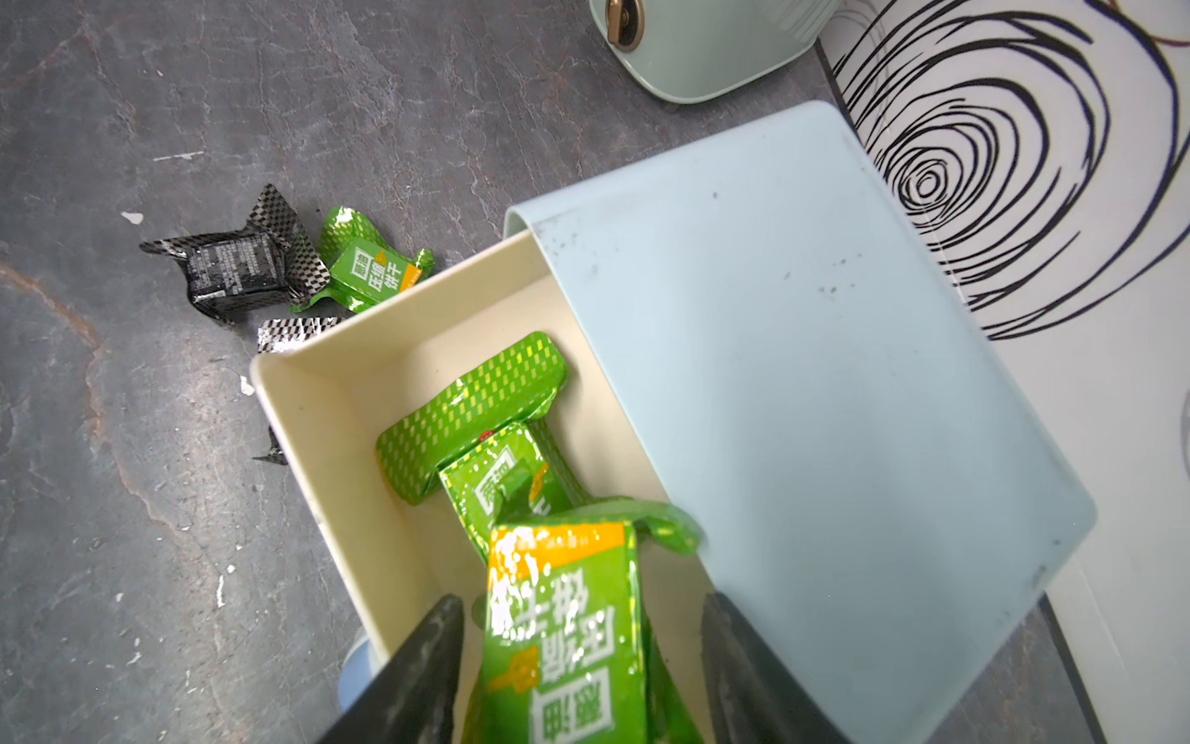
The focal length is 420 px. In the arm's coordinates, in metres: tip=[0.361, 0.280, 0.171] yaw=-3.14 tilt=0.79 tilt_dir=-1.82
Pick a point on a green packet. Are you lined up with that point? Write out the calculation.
Green packet: at (506, 391)
Spot straight below the gripper: (585, 607)
Error right in the image: about -0.019 m
Error up in the image: about 0.055 m
Image right, in the arm's axes = (cos(yaw), sin(yaw)) = (cos(-3.14), sin(-3.14)) = (-1.000, -0.002)
Image up, in the arm's axes = (-sin(yaw), cos(yaw)) = (0.002, -1.000)
Move = error right * image right + error up * image up = -0.019 * (-1.000, -0.002) + 0.055 * (0.002, -1.000) = (0.019, -0.055) m
New position = tip + move = (0.361, 0.280) + (0.019, -0.055) = (0.380, 0.225) m
Distance to move = sqrt(0.019^2 + (-0.055)^2) = 0.058 m
Lined up (within 0.02 m)? 0.058 >= 0.02, so no
